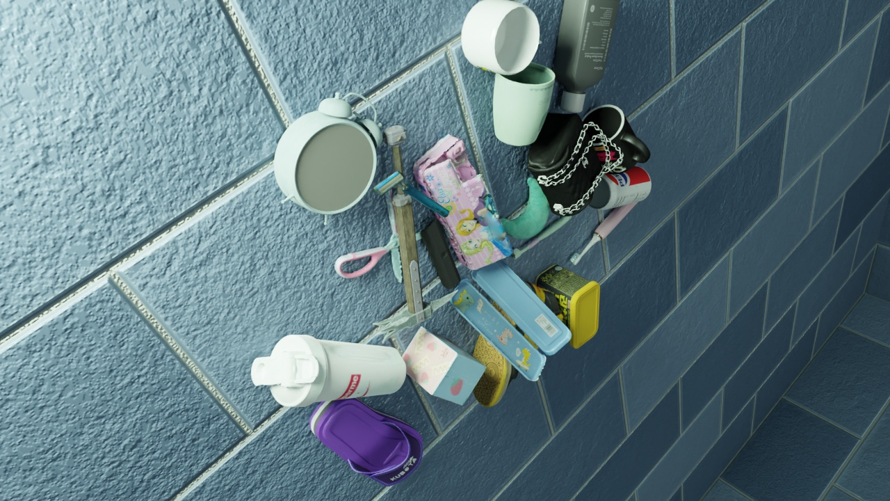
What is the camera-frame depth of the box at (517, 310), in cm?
107.5
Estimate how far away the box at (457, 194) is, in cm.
96.0
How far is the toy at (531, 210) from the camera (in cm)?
109.1
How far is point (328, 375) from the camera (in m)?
0.846
